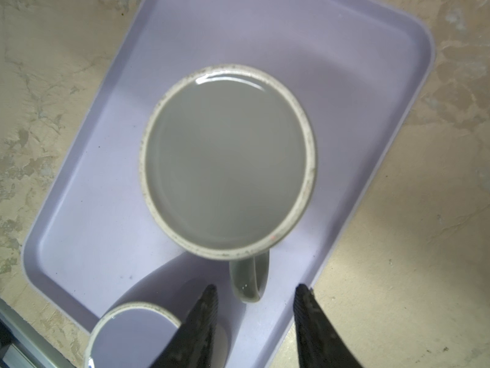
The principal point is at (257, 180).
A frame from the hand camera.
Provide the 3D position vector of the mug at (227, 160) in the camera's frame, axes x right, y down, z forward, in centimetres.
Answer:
[-1.2, -0.8, 8.5]
